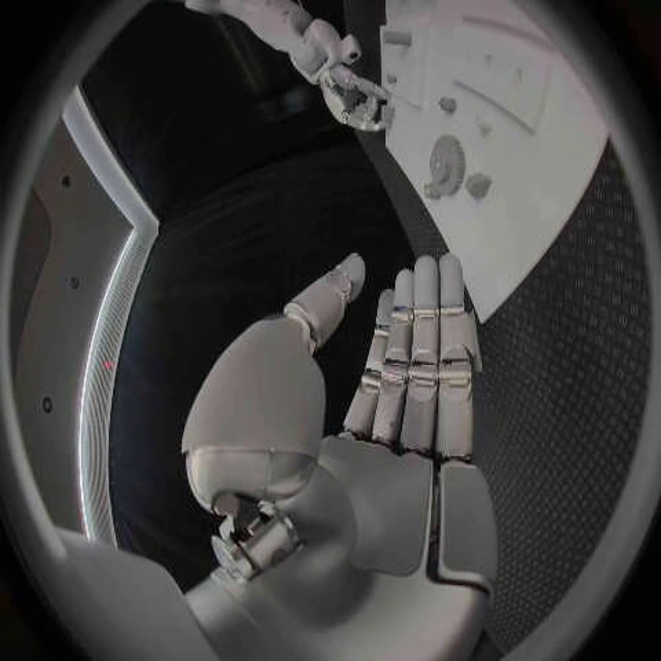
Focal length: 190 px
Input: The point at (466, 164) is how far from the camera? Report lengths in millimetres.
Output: ~154 millimeters
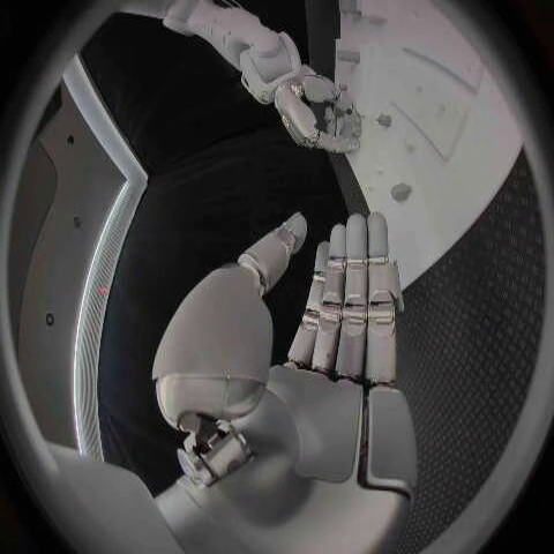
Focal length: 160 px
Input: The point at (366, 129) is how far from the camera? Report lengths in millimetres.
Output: ~217 millimeters
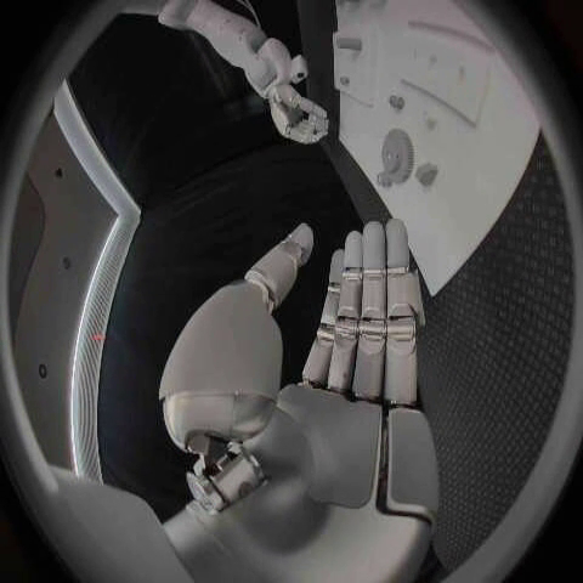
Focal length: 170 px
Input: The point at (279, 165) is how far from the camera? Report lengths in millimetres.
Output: ~1298 millimeters
